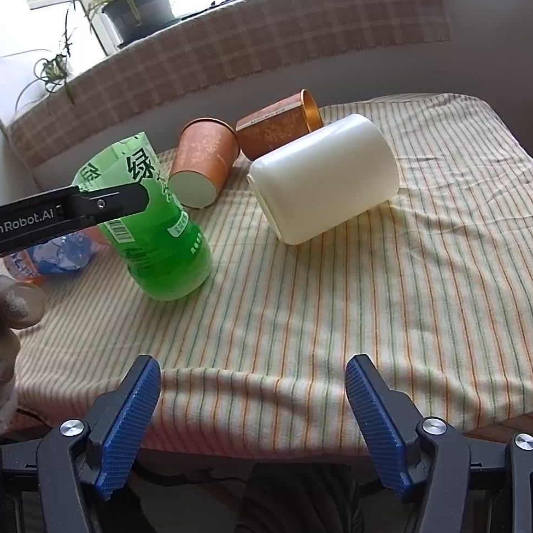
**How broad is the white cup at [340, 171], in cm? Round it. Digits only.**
7

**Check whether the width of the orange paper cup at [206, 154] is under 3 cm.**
no

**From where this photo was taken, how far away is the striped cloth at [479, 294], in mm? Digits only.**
170

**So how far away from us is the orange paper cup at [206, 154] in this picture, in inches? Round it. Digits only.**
13

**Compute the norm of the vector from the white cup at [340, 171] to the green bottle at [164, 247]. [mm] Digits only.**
130

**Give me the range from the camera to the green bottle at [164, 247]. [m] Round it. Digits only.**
0.23

